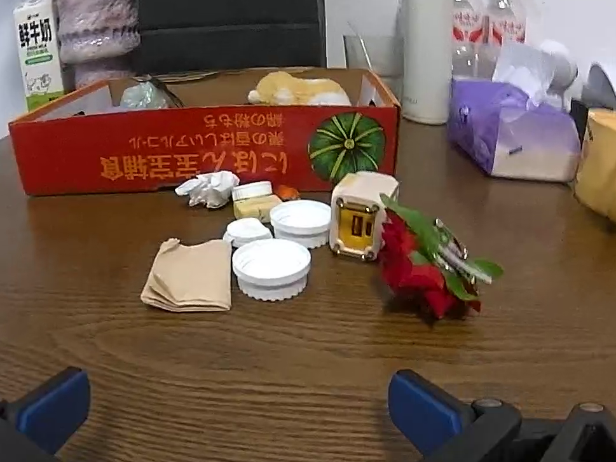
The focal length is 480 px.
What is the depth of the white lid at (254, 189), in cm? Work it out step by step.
Actual span ≈ 2.8 cm
Edges: (232, 194), (271, 186)
Span in pixels = √((271 - 232)² + (194 - 186)²) = 40 px
Depth = focal length · actual span / span in pixels = 480 · 2.8 / 40 = 33.6 cm
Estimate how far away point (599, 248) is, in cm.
26.6
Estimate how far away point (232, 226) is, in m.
0.296
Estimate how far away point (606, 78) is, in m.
0.501
